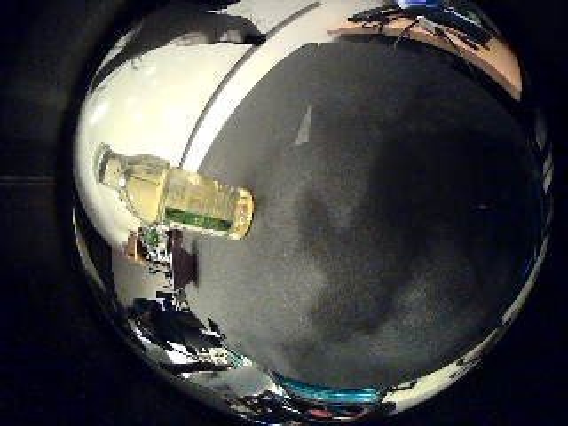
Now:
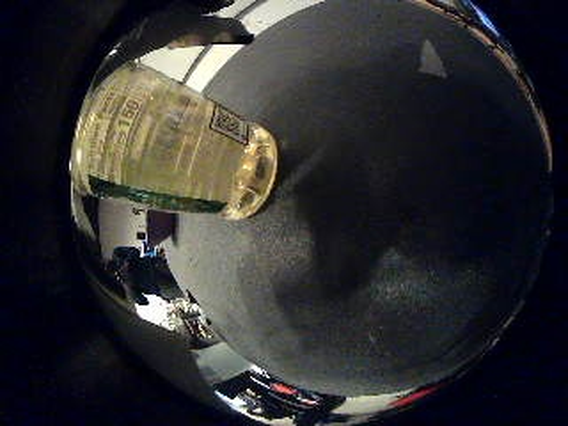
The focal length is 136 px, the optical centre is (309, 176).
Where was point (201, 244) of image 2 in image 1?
[215, 273]
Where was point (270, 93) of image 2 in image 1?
[242, 172]
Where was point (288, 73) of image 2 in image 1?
[249, 157]
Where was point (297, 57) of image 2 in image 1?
[253, 143]
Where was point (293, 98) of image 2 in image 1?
[250, 176]
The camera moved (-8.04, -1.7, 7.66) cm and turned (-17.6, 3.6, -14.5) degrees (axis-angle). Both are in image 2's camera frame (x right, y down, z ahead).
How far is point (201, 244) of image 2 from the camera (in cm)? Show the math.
Match in image 1: (215, 273)
Lens distortion: too large to triangulate
Depth by eye ≈ 13.1 cm
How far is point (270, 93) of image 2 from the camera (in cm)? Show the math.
Match in image 1: (242, 172)
Lens distortion: too large to triangulate
Depth by eye ≈ 13.0 cm
